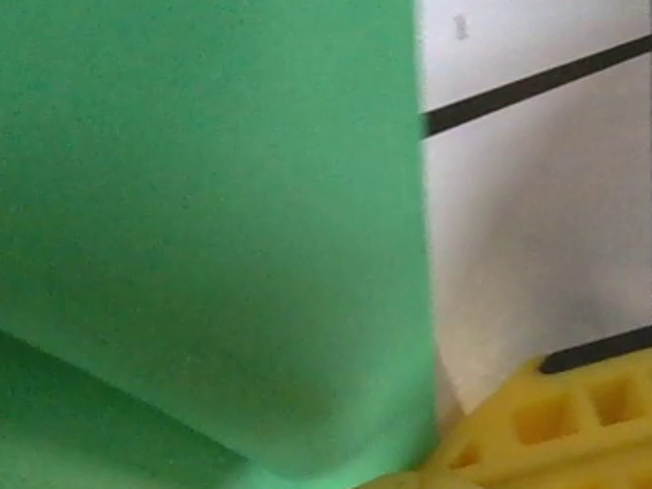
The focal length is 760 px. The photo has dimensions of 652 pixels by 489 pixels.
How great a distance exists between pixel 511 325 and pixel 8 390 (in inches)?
3.70

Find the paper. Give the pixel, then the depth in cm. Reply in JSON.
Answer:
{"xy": [79, 158], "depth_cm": 7.3}

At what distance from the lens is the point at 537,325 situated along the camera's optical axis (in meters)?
0.152

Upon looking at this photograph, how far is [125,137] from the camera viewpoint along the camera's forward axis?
2.96 inches

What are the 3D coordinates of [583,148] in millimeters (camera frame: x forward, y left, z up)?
(155, -54, 20)

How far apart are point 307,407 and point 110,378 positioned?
0.086 feet

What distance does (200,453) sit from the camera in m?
0.097

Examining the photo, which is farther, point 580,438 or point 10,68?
point 580,438

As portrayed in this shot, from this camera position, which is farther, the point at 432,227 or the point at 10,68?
the point at 432,227

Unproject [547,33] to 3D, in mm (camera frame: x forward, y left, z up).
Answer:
(139, -42, 40)

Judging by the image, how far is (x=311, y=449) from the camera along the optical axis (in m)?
0.102

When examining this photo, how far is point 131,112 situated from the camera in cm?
7.5

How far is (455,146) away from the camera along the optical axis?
0.124 metres

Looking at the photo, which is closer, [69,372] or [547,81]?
[69,372]

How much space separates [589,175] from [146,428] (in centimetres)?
10.9

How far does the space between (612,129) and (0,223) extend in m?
0.133

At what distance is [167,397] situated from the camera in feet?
0.289

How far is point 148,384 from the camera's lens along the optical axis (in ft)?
0.282
